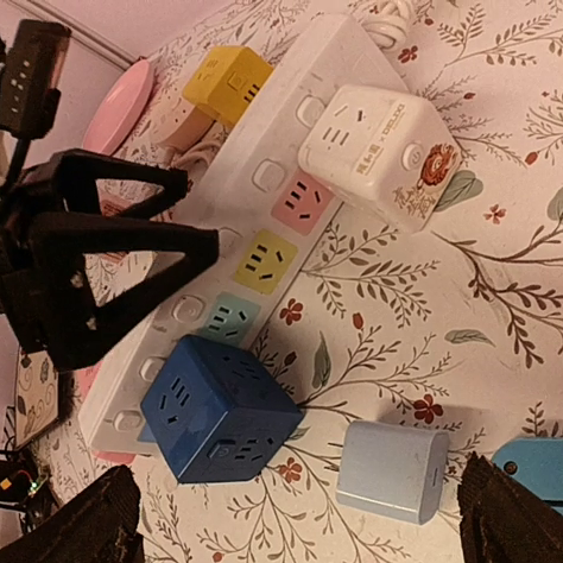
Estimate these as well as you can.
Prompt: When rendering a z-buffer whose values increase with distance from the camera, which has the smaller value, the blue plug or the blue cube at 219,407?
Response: the blue plug

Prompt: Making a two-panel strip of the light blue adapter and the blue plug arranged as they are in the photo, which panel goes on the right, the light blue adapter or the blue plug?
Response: the blue plug

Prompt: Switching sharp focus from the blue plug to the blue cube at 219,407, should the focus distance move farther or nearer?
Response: farther

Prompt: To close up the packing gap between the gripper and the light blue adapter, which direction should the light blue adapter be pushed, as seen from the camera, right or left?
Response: left

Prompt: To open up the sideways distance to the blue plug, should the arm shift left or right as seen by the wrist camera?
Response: left

